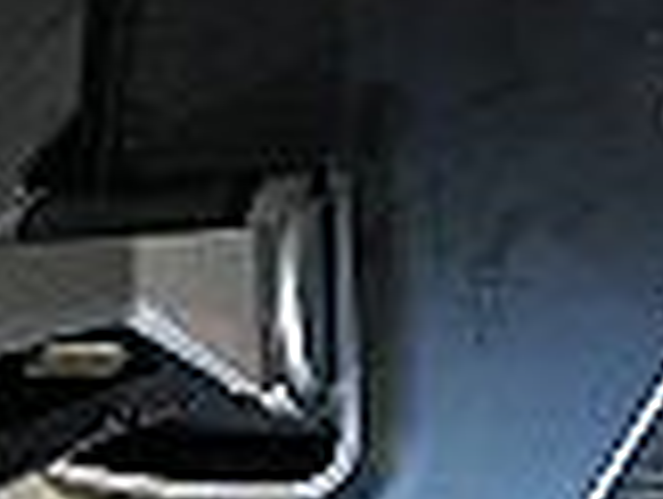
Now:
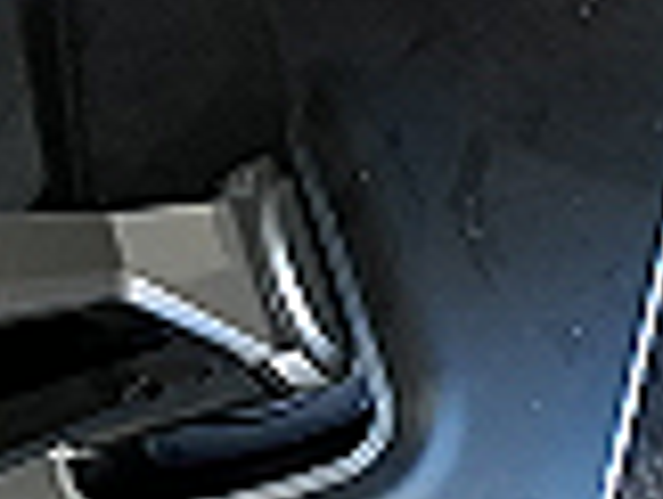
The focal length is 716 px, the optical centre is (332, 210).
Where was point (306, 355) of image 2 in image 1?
[289, 392]
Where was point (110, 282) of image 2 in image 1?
[119, 310]
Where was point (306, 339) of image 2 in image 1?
[291, 372]
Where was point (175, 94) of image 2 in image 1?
[229, 58]
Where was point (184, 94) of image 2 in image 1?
[237, 61]
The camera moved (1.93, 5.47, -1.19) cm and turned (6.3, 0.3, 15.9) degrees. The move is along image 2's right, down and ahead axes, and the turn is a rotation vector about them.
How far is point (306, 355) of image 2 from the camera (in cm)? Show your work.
In image 1: (289, 392)
Lens distortion: small
With the camera's turn undone = (289, 392) rotated by (-6.3, -0.3, -15.9) degrees = (348, 483)
Disparity in y = 483 - 355 = 128 px
Pixels from centre = 483 - 210 = 273 px
Depth = (focal length * move down - pixels from centre * move ahead) / disparity = (716 * 5.47 - 273 * (-1.19)) / 128 = (3916.52 - (-324.87)) / 128 = 4241.39 / 128 = 33.1 cm
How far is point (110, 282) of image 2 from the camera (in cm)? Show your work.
In image 1: (119, 310)
Lens distortion: small
With the camera's turn undone = (119, 310) rotated by (-6.3, -0.3, -15.9) degrees = (157, 448)
Disparity in y = 448 - 282 = 166 px
Pixels from centre = 448 - 210 = 238 px
Depth = (focal length * move down - pixels from centre * move ahead) / disparity = (716 * 5.47 - 238 * (-1.19)) / 166 = (3916.52 - (-283.22)) / 166 = 4199.74 / 166 = 25.3 cm
